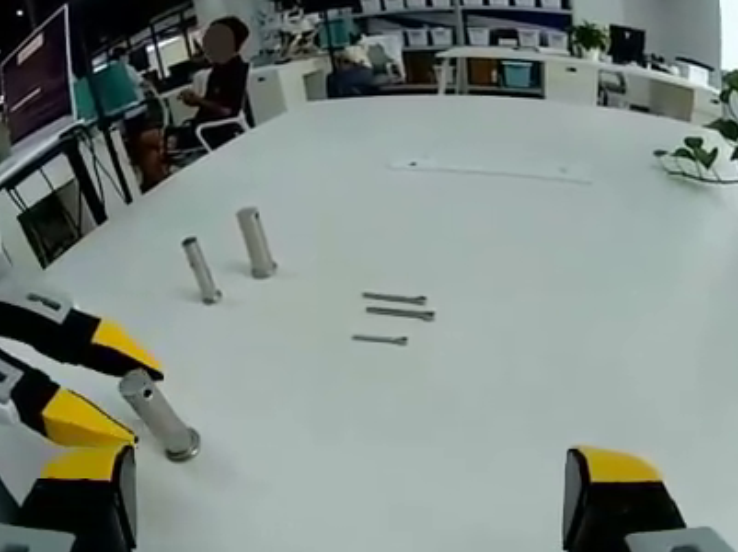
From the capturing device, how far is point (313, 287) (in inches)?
13.02

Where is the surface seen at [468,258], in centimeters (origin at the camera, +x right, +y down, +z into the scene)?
(9.0, -1.6, 34.3)

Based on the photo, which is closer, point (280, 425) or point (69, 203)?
point (280, 425)

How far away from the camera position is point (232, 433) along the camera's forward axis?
0.21 meters

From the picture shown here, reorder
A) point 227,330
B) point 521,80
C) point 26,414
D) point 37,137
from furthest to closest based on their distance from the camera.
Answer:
point 521,80, point 37,137, point 227,330, point 26,414

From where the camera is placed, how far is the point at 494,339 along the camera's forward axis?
260 millimetres

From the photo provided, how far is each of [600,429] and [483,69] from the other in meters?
5.50

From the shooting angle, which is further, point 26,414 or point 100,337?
point 100,337

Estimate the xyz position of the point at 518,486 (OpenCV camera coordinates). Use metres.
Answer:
(0.080, 0.108, 0.171)

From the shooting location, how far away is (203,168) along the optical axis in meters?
0.69

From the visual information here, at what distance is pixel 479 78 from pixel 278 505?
5.57 meters

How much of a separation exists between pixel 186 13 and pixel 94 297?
6.41 meters

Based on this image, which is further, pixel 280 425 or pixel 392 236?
pixel 392 236

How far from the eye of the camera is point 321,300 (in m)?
0.32

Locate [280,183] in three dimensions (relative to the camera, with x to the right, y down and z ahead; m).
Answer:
(-0.128, -0.137, 0.550)

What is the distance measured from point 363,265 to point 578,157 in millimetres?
426

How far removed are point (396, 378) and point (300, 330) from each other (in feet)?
0.29

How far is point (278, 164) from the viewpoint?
62.5cm

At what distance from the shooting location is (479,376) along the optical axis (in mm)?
236

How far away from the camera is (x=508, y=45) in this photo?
4.40 metres

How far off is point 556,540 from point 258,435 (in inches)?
7.04

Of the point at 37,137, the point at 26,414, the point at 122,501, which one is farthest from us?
the point at 37,137

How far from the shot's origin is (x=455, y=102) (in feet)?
2.98
